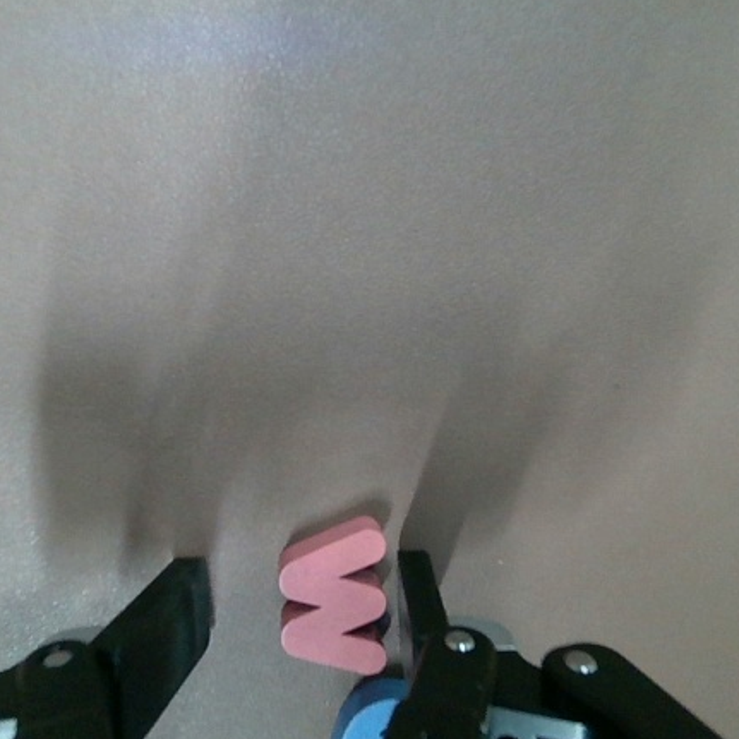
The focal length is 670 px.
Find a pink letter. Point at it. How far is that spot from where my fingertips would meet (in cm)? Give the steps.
Where the fingertips would meet: at (299, 580), depth ≈ 16.4 cm
Pink letter: at (335, 595), depth ≈ 14.8 cm
Forward = object depth - fingertip depth = 14.8 - 16.4 = -1.6 cm
Right of the fingertips ≈ 0.9 cm
Down from the fingertips ≈ -0.2 cm
Distance = √(forward² + right² + down²) = √((-1.6)² + 0.9² + (-0.2)²) = 1.8 cm
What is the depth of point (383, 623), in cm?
15.8
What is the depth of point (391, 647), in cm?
16.0
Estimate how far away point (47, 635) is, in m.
0.149
